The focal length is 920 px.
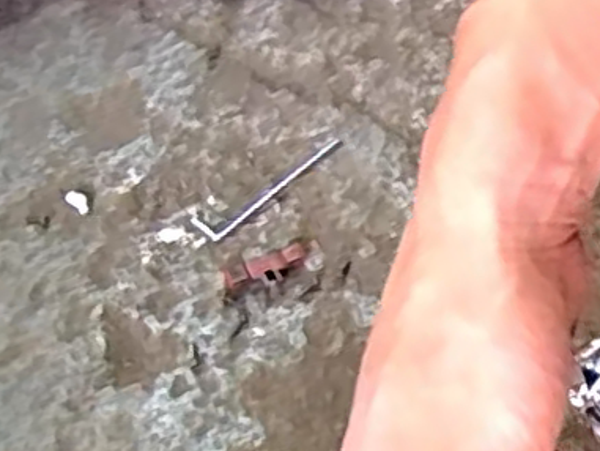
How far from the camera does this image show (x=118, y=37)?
0.532 m

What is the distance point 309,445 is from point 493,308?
0.562 ft

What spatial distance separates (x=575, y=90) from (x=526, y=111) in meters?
0.017

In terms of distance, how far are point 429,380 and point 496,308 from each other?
2.6cm

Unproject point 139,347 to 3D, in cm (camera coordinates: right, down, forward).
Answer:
(-7.3, 5.5, 42.2)

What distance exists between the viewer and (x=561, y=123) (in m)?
0.255

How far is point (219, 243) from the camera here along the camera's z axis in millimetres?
449

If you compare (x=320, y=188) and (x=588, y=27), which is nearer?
(x=588, y=27)

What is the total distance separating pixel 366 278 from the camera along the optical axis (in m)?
0.431

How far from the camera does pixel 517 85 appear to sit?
250 millimetres

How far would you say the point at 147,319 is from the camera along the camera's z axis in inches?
16.91

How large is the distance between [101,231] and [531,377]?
277mm

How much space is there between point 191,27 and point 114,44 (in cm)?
4.5

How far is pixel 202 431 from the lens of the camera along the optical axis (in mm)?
396

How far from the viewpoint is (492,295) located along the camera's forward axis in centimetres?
23.9

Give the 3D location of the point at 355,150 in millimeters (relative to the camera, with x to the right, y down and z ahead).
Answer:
(29, -39, 475)

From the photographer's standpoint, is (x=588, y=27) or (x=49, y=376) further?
(x=49, y=376)

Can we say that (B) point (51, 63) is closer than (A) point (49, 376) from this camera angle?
No

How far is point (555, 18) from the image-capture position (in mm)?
249

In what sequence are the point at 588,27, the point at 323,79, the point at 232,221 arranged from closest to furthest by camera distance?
the point at 588,27 → the point at 232,221 → the point at 323,79

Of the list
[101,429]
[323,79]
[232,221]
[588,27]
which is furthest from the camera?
[323,79]

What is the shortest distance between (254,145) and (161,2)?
122 mm

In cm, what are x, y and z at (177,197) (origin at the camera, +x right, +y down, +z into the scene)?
(-6.2, -1.4, 46.9)
